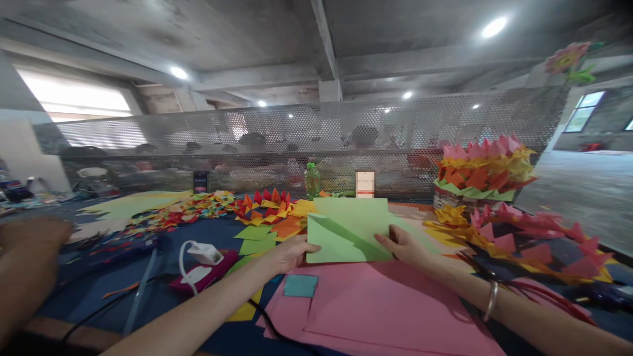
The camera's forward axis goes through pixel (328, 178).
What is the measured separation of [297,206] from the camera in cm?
59.7

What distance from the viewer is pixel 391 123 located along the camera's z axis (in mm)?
6906

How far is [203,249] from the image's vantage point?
286 mm

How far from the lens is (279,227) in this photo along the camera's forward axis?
46.9 cm

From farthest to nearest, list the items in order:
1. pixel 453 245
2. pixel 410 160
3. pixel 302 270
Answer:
pixel 410 160 → pixel 453 245 → pixel 302 270

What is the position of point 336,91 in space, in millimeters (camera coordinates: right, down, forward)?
(186, -2837, 3802)

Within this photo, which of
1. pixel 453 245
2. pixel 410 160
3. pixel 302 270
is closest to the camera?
pixel 302 270

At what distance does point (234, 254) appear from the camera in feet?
1.137

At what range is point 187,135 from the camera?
4.657 metres

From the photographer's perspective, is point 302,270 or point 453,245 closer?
point 302,270

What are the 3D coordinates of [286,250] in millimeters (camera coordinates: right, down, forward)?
(-76, 174, 283)

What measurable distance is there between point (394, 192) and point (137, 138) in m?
5.868

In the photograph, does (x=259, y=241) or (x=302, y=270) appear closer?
(x=302, y=270)

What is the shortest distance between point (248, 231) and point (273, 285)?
0.740 ft

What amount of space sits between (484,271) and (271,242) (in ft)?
1.502

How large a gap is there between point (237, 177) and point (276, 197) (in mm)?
497

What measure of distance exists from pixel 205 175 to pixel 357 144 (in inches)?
41.30

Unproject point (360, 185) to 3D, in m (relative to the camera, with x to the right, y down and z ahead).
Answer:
(0.130, 0.038, 0.635)

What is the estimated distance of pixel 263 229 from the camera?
1.515 ft

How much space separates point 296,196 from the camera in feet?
2.412

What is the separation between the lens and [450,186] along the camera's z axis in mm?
440

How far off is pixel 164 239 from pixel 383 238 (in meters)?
0.594
